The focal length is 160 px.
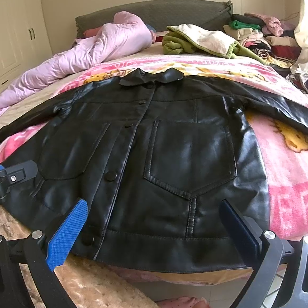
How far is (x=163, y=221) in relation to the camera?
178 millimetres

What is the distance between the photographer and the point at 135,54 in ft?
3.352

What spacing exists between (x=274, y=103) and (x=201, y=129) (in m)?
0.225

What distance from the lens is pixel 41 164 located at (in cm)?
23.9

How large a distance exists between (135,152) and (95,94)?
29.0cm

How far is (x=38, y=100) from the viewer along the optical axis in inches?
23.59

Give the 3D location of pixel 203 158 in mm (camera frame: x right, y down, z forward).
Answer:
(72, 6, 228)

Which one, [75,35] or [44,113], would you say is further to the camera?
[75,35]

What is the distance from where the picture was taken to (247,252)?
64 millimetres

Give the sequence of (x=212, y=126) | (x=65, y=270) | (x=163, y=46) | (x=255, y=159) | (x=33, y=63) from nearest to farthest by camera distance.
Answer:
1. (x=65, y=270)
2. (x=255, y=159)
3. (x=212, y=126)
4. (x=163, y=46)
5. (x=33, y=63)

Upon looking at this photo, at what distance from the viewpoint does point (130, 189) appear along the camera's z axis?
0.691 feet

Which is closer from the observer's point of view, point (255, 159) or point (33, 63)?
point (255, 159)

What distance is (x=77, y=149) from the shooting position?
0.859 feet

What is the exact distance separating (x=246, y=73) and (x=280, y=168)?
556 mm

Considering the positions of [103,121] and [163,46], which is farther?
[163,46]

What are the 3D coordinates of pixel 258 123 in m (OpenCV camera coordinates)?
(0.217, -0.065, 0.283)

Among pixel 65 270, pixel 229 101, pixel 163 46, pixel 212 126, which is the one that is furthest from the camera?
pixel 163 46

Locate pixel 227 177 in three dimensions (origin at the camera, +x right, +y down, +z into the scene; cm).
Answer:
(9.7, 3.1, 19.8)

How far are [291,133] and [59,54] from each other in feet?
4.346

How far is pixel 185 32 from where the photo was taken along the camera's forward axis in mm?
814

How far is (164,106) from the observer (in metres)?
0.358

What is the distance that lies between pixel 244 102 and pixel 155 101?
0.207m

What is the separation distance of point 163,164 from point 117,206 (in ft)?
0.281
